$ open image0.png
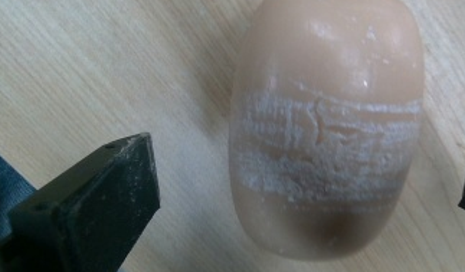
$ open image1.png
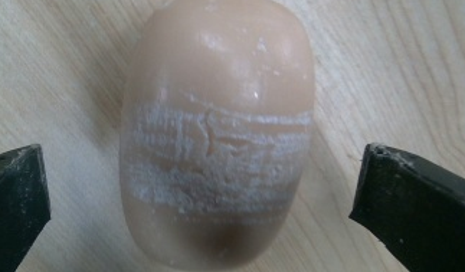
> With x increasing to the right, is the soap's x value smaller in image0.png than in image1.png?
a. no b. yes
a
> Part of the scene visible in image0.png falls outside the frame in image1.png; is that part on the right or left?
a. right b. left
b
